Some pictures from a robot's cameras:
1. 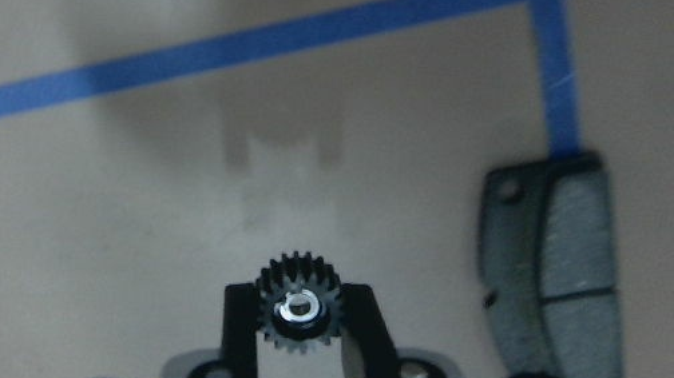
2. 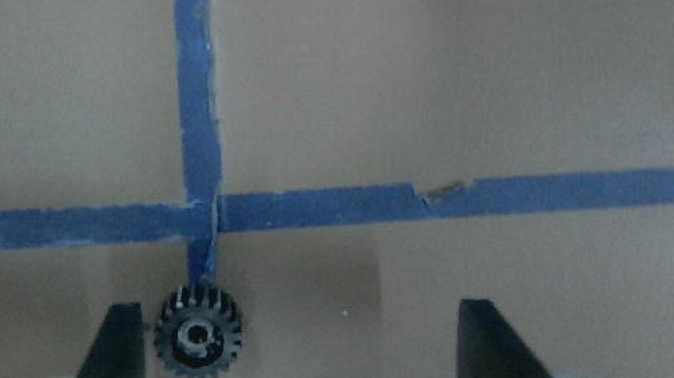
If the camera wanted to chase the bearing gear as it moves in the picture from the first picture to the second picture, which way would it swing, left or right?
left
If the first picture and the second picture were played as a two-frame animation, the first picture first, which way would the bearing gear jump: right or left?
left
